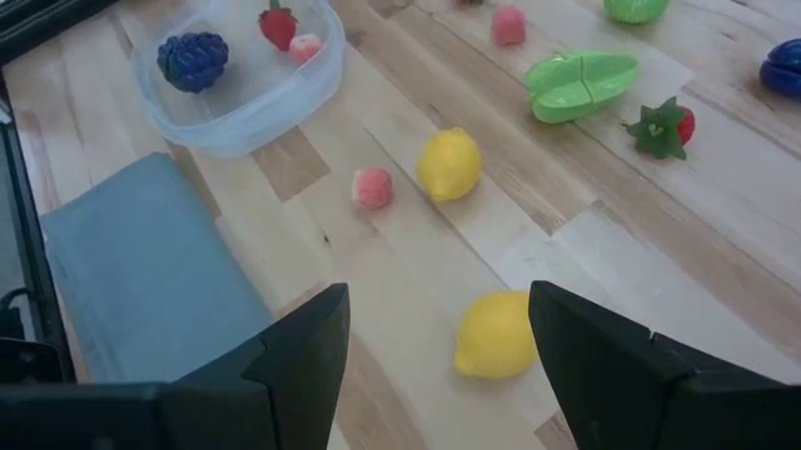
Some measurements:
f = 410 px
The split green vegetable is roughly 4.4 cm across.
The yellow lemon near (497,331) and the red strawberry near (278,25) sit about 32.6 cm from each other.
The physical length of the split green vegetable comes to roughly 7.5 cm.
